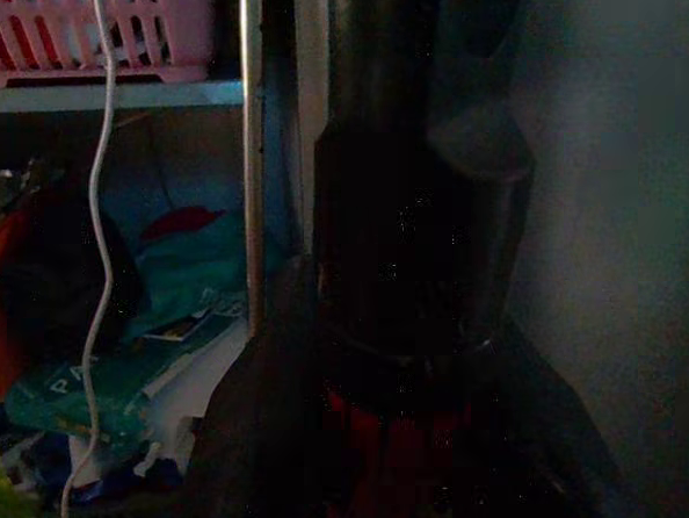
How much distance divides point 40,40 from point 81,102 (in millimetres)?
59

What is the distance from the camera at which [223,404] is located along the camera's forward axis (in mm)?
61

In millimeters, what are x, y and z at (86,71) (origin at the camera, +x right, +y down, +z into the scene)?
(-244, -177, 447)

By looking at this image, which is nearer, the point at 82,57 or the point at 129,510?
the point at 82,57

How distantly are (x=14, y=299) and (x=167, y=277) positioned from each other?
17.6 centimetres

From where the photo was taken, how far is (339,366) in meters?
0.062

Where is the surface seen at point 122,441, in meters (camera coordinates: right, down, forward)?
(-0.259, 0.213, 0.547)

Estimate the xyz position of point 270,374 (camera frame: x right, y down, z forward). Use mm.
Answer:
(-9, 15, 60)

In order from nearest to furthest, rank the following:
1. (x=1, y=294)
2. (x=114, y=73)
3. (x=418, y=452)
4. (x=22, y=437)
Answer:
(x=418, y=452) → (x=114, y=73) → (x=1, y=294) → (x=22, y=437)

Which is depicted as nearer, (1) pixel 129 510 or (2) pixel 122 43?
(2) pixel 122 43

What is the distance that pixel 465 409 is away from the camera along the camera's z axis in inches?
2.43

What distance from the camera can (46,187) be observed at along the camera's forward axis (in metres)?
0.653

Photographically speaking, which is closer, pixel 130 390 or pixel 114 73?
pixel 114 73

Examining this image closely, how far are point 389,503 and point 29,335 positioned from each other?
640 millimetres

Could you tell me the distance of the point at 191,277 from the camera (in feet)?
2.149

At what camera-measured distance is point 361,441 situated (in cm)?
6.4

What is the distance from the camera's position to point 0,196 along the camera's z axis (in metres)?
0.627

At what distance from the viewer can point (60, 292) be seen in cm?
55.5

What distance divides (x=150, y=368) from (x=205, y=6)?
1.359 feet

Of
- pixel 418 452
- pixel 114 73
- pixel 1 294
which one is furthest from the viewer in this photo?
pixel 1 294

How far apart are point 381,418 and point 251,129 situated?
464 millimetres

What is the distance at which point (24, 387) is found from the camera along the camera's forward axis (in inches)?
22.41

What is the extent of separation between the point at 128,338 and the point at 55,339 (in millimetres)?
84
